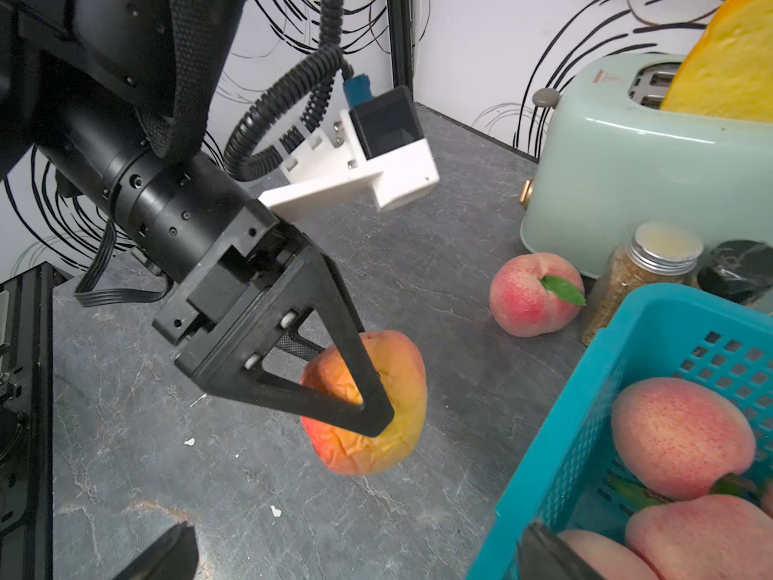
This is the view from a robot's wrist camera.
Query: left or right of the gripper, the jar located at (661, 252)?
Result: right
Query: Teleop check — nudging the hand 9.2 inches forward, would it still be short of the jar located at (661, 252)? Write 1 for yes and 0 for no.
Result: 0
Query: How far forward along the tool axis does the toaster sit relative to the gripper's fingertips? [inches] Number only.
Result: 9.3
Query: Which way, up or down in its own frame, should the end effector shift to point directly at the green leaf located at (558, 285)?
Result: down
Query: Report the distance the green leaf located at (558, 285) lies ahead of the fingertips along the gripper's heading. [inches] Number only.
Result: 8.7
